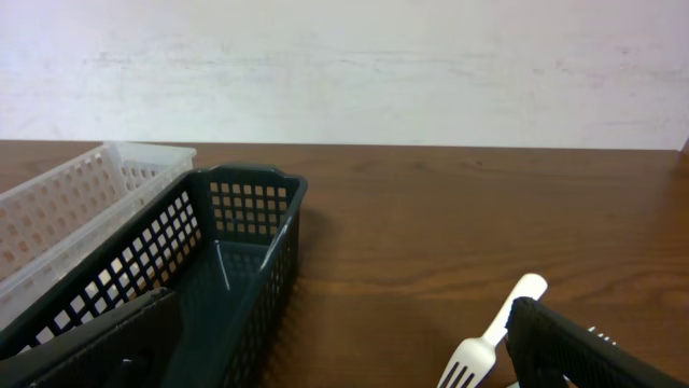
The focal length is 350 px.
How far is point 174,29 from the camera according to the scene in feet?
1.70

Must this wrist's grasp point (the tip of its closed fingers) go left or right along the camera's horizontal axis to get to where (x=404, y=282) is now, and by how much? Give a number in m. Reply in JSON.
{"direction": "right", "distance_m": 0.060}

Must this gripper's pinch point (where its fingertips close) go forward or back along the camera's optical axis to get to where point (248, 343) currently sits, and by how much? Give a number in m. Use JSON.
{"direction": "forward", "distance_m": 0.133}

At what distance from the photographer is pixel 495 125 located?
581 millimetres

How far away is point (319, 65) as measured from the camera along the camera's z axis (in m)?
0.54

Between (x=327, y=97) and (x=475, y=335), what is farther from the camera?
(x=327, y=97)

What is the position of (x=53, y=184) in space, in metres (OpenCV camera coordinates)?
(-0.288, -0.008, 0.346)

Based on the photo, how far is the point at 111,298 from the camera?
0.906ft

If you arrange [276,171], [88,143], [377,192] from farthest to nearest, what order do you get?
1. [88,143]
2. [377,192]
3. [276,171]

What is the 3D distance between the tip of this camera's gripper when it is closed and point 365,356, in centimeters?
19.7

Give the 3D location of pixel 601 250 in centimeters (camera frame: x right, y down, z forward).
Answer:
(28.0, 6.2, 37.2)

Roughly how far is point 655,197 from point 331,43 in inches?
19.47

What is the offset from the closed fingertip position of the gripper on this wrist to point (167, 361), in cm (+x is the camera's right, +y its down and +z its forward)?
(-4.5, 0.9, -0.4)

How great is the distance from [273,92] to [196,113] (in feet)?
0.46

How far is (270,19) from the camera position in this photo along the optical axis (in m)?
0.51

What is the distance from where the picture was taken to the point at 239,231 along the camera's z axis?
377 mm

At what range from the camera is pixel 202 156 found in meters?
0.58

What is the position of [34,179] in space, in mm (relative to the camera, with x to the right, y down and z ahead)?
(-299, -13, 337)

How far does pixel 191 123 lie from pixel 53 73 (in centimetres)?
22.6

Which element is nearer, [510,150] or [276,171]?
[276,171]

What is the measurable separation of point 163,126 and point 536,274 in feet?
1.97

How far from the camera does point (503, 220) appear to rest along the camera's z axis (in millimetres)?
420

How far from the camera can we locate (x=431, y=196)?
469 mm

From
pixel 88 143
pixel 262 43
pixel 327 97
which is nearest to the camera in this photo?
pixel 262 43

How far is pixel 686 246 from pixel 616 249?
80 mm

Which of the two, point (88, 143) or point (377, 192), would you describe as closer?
point (377, 192)

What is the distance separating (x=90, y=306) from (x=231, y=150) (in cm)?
38.6
